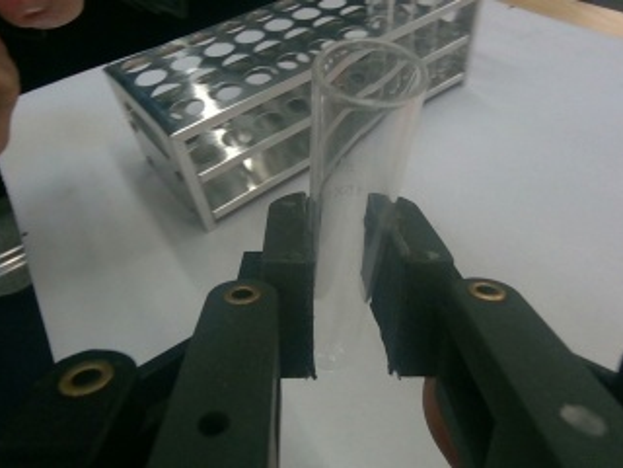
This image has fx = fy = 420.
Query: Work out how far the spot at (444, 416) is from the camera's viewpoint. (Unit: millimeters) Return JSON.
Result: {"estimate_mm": 76}
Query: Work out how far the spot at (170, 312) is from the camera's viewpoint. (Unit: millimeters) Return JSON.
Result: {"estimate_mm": 226}
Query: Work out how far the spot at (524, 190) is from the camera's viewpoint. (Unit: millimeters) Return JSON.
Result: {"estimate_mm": 262}
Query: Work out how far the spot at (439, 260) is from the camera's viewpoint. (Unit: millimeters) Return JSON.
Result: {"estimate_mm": 77}
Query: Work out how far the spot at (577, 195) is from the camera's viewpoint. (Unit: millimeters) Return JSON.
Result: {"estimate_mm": 255}
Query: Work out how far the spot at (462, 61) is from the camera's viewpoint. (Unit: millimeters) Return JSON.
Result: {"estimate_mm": 328}
